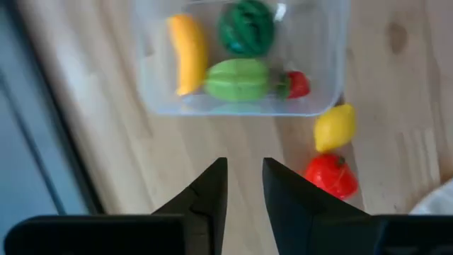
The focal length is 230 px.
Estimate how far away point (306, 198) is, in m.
0.067
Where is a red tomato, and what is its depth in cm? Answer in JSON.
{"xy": [330, 174], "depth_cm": 25.8}
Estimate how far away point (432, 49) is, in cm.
24.7
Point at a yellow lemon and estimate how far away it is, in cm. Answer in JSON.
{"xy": [334, 126], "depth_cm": 24.8}
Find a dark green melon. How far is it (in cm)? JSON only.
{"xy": [245, 27], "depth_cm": 23.1}
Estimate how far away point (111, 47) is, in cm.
32.4
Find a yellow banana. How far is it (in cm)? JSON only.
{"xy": [187, 51], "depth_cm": 26.8}
